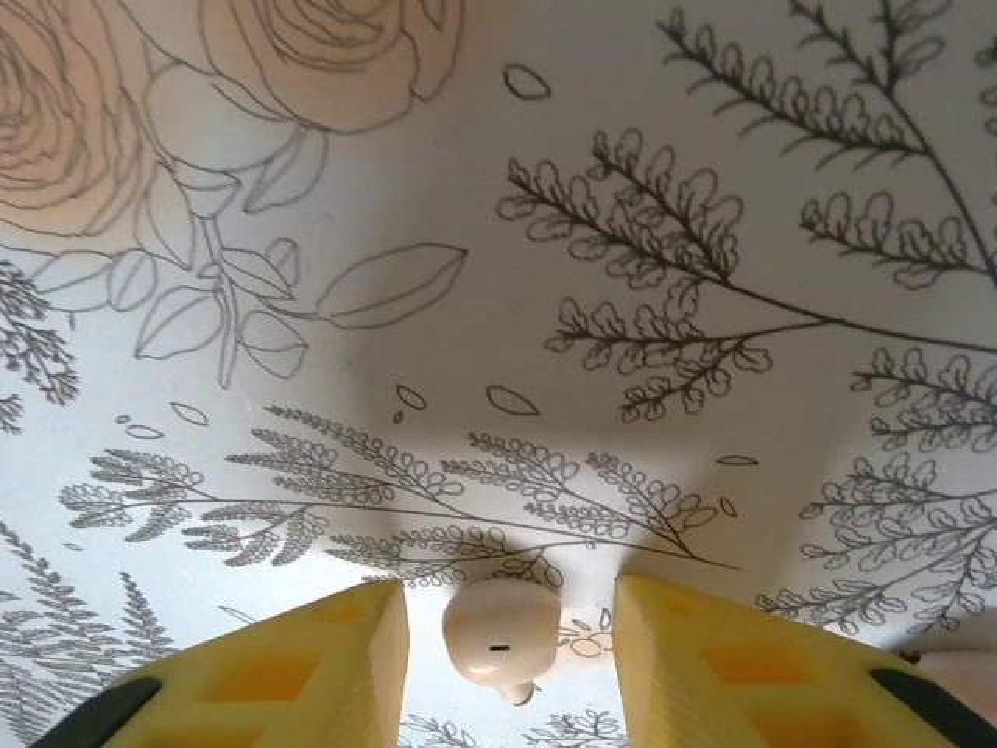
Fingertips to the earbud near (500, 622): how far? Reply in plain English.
Something like 0.1 inches.
